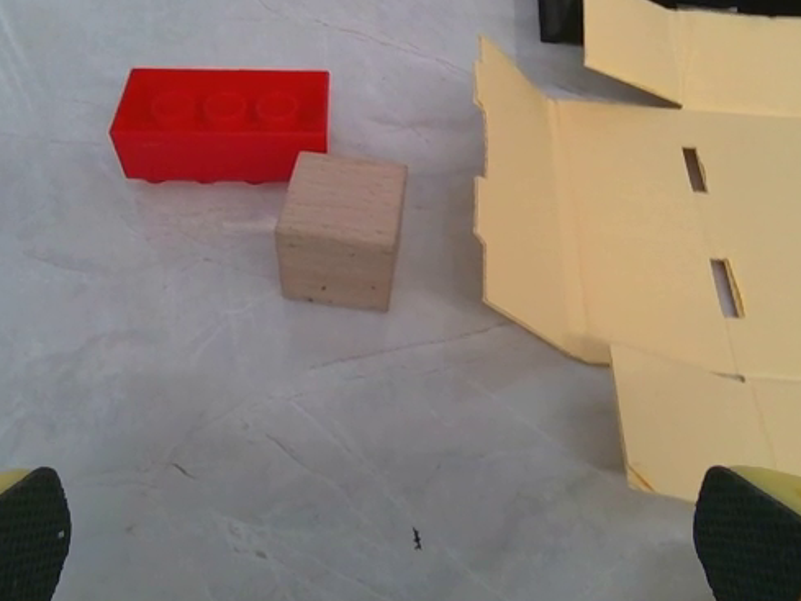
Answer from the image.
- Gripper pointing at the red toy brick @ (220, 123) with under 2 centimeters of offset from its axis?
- No.
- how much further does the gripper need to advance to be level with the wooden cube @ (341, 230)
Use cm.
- 7.9 centimeters from the fingertips.
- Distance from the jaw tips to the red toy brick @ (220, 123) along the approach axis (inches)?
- 4.7 inches more.
